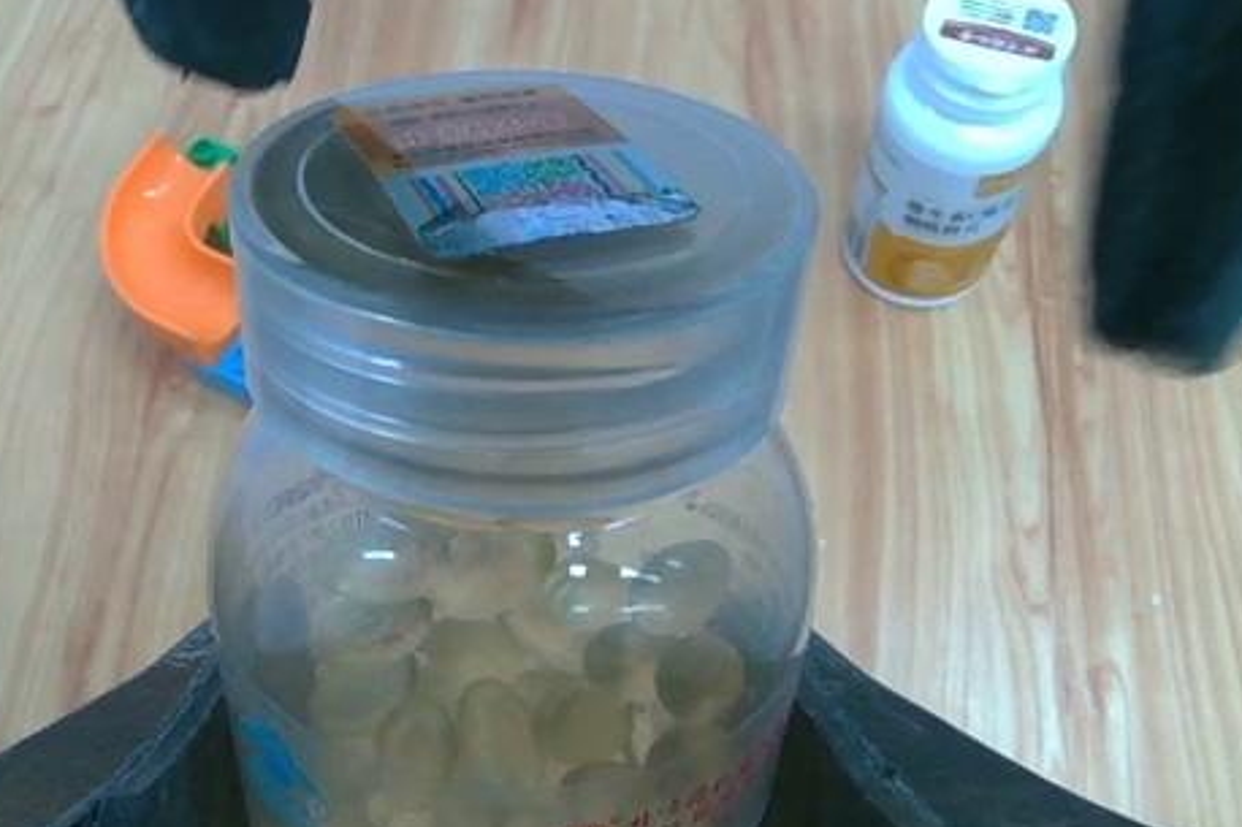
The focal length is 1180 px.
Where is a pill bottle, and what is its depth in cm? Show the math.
Location: (969, 101)
Opposite edges: (880, 102), (1033, 171)
Span in the image = sqrt((1033 - 880)**2 + (171 - 102)**2) = 168 px
Actual span ~ 4.7 cm
Depth = focal length * actual span / span in the image = 1180 * 4.7 / 168 = 33.0 cm
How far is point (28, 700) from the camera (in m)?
0.365
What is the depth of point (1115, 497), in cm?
36.4
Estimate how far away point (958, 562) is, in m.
0.359
